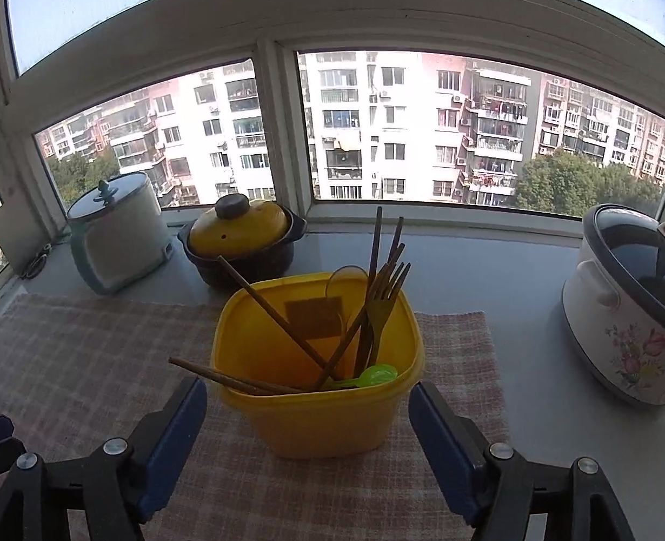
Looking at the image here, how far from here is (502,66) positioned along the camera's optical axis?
0.420m

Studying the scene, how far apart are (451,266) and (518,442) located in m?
0.294

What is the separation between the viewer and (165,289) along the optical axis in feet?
1.623

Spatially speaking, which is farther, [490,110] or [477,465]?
[490,110]

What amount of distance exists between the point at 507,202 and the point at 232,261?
0.516 m

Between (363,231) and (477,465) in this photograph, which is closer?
(477,465)

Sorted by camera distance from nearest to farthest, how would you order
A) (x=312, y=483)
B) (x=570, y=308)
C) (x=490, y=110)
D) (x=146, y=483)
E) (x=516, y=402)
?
(x=146, y=483) → (x=312, y=483) → (x=516, y=402) → (x=570, y=308) → (x=490, y=110)

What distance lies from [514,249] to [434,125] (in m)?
0.257

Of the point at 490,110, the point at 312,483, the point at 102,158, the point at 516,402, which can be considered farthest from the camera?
the point at 102,158

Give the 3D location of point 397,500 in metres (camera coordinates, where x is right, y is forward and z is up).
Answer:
(0.063, 0.243, -0.204)

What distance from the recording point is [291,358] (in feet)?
1.052

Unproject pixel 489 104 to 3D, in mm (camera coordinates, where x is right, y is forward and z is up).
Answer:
(270, 469, 283)

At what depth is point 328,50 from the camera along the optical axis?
439 millimetres

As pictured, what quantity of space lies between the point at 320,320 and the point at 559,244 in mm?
527

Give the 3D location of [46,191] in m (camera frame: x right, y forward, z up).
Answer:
(-0.744, 0.620, 0.229)

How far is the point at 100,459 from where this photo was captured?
0.058 meters

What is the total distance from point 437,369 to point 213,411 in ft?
0.836

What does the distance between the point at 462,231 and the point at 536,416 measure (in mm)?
363

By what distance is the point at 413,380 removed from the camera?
0.647 ft

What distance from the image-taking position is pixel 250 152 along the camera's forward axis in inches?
22.70

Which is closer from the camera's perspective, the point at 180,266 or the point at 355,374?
the point at 355,374

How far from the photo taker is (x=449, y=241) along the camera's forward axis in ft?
1.828

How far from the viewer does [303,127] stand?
1.739ft
